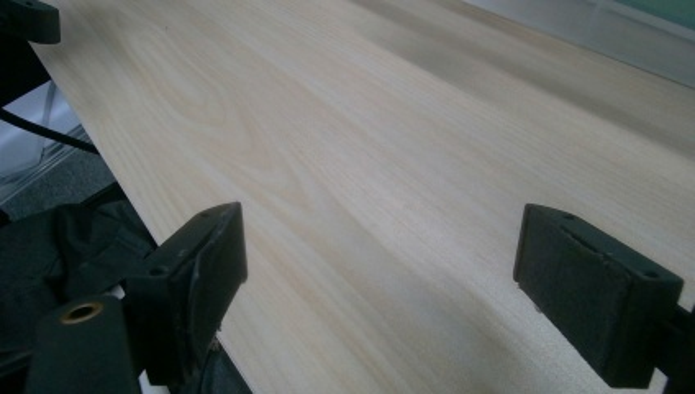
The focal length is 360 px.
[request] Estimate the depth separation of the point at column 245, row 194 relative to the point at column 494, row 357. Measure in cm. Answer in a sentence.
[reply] From the viewpoint, the point at column 245, row 194 is farther than the point at column 494, row 357 by approximately 5.3 cm.
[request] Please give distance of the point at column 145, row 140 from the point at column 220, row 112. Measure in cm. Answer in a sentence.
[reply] The distance from the point at column 145, row 140 to the point at column 220, row 112 is 4.8 cm.
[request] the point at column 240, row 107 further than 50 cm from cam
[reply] nope
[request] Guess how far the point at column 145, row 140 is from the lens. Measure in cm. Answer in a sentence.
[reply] Relative to the camera, the point at column 145, row 140 sits at a depth of 20.8 cm.
